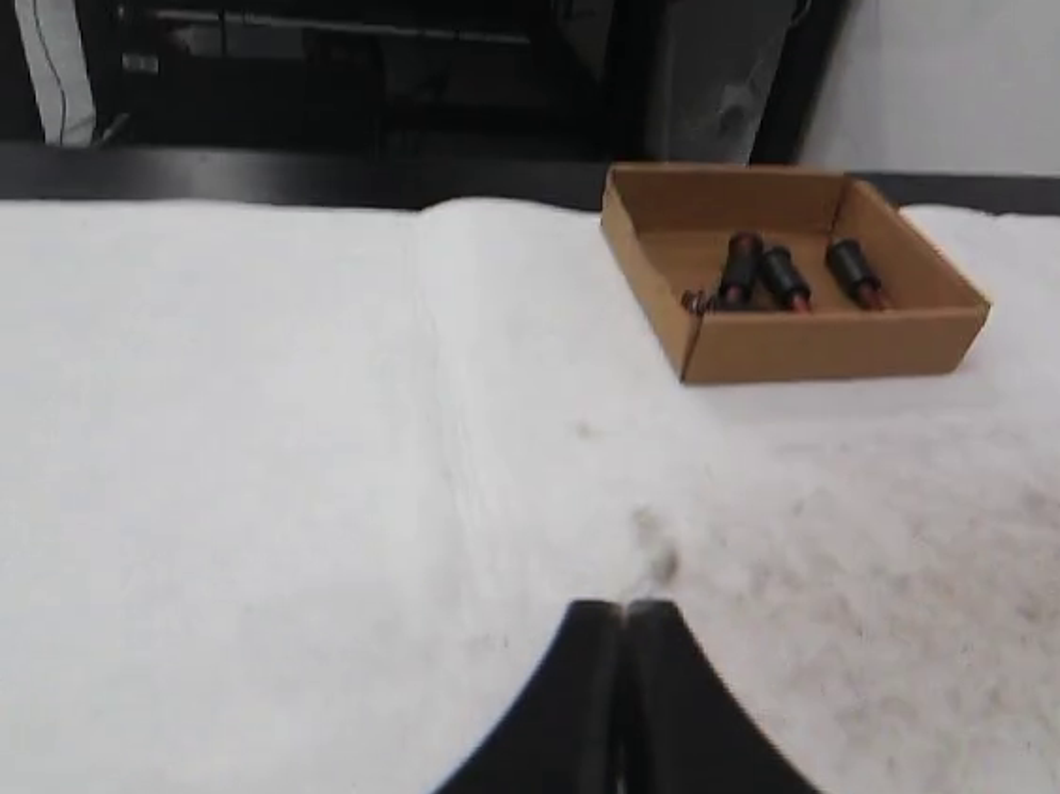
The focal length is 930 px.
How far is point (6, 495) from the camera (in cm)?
31.6
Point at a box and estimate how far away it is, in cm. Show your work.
Location: (829, 345)
Opposite edges: (624, 274), (963, 274)
Size in the image = 963 − 624 = 339 px
True size ≈ 17.3 cm
Depth = focal length × true size / size in the image = 930 × 17.3 / 339 = 47.5 cm
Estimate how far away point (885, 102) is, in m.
1.308
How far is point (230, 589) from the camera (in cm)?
30.1
